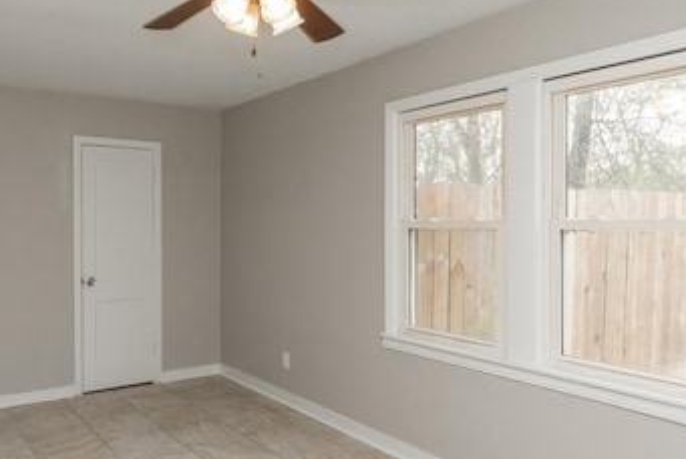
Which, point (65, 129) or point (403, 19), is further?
point (65, 129)

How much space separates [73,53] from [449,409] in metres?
3.03

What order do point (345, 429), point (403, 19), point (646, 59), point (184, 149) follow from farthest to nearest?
1. point (184, 149)
2. point (345, 429)
3. point (403, 19)
4. point (646, 59)

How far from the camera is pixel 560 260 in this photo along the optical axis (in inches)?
116

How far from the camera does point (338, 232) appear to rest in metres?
4.17

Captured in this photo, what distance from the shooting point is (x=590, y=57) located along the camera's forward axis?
8.97ft

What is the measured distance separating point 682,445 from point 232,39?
2.86 meters

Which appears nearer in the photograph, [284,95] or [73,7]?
[73,7]

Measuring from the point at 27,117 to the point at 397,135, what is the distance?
2890mm

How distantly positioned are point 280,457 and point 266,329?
1.41 metres

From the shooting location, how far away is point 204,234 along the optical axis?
550 centimetres

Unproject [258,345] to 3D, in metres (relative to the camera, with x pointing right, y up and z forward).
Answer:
(-0.71, -0.95, 5.03)

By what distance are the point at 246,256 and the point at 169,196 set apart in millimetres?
873

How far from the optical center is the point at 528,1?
9.68 ft

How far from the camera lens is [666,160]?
2593 millimetres

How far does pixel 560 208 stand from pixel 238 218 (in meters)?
3.02

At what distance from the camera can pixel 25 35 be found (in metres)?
3.26

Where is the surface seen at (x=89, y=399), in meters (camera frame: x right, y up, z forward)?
(-2.01, -1.34, 4.72)

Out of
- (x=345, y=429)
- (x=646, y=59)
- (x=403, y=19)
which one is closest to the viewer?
(x=646, y=59)

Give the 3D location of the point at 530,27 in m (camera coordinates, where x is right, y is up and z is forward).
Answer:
(0.86, 0.95, 2.97)

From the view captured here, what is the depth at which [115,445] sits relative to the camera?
3773mm

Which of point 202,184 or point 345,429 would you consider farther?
point 202,184

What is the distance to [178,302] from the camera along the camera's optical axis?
5354 millimetres
